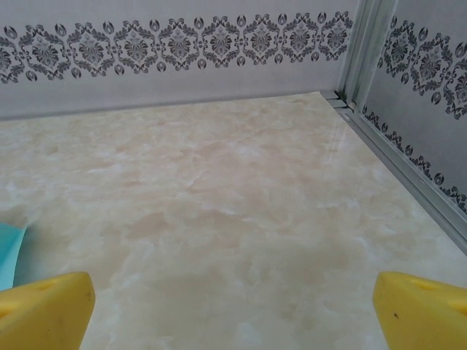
how far should the hand go to the side and up or down to be in front of the aluminium corner post located at column 360, row 50
Give it in inches. right 6.8 inches / up 2.4 inches
left or right of the gripper, the paper plane located at column 10, row 251? left
find the forward offset of the aluminium corner post located at column 360, row 50 from the fingertips along the gripper's pointing direction
Give it in inches. ~13.9 inches
Along the approach direction, how far is the paper plane located at column 10, row 251 past the fingertips? Give it in inches. ~3.9 inches
